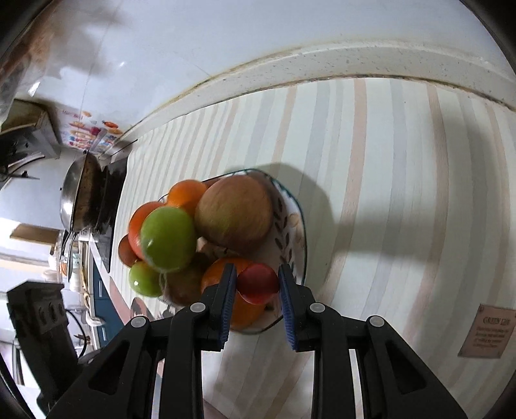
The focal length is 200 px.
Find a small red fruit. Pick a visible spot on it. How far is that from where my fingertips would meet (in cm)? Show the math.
Where the fingertips would meet: at (258, 273), depth ≈ 12.9 cm
Small red fruit: at (257, 282), depth ≈ 10.9 cm
Ahead = object depth − fingertip depth = 10.9 − 12.9 = -2.0 cm
Right of the fingertips ≈ -0.1 cm
Down from the fingertips ≈ 0.0 cm
Straight-line distance = √(ahead² + right² + down²) = √((-2.0)² + (-0.1)² + 0.0²) = 2.0 cm
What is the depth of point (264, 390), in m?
0.162
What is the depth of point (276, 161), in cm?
20.2
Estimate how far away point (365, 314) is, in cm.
12.9
